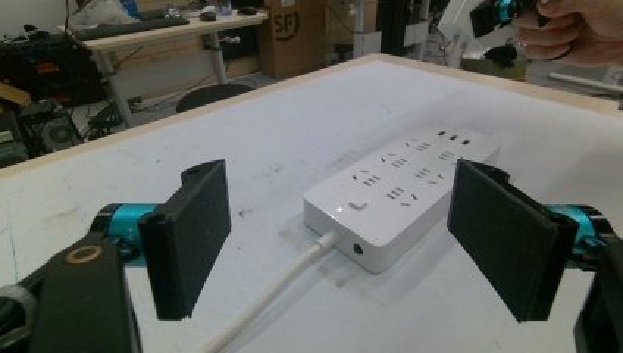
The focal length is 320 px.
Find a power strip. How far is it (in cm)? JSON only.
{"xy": [381, 202], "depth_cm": 26.2}
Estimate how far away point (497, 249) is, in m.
0.083
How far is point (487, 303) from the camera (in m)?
0.216
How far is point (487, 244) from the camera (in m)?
0.088
